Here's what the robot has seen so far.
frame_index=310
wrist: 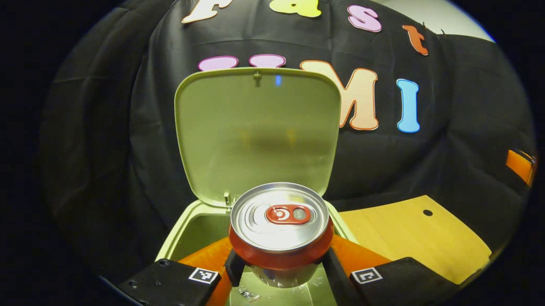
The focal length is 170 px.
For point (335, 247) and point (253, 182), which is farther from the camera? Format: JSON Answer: {"result": "point (253, 182)"}
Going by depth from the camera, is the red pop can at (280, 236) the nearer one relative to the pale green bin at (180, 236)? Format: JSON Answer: {"result": true}
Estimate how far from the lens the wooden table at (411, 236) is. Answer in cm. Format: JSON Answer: {"result_cm": 34.4}
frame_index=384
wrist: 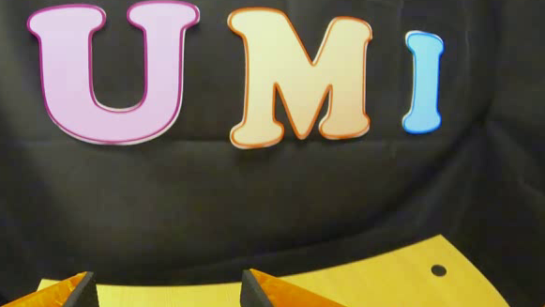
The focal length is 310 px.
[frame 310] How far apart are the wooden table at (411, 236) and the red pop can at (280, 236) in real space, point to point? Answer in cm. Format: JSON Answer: {"result_cm": 60.1}
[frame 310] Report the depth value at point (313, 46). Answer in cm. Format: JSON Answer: {"result_cm": 47.5}
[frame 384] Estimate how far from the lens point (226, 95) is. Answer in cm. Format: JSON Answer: {"result_cm": 51.7}
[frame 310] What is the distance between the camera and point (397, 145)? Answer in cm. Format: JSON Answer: {"result_cm": 58.7}
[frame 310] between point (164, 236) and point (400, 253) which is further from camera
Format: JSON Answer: {"result": "point (164, 236)"}
